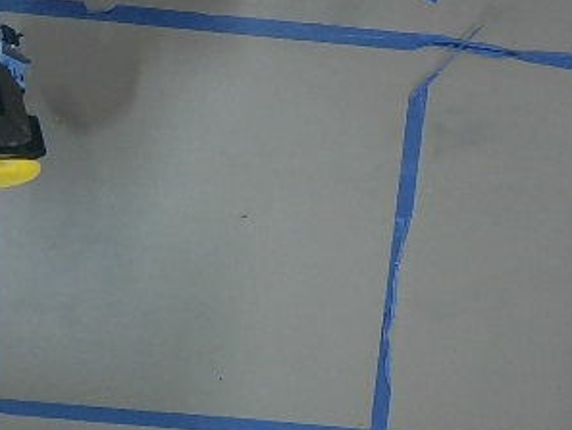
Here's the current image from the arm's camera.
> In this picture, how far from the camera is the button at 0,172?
430 millimetres from the camera.
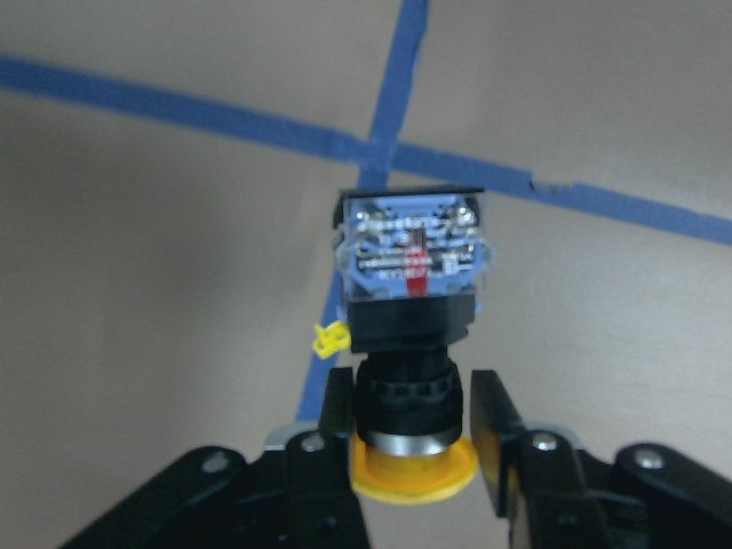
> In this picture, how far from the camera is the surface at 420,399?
130 millimetres from the camera.
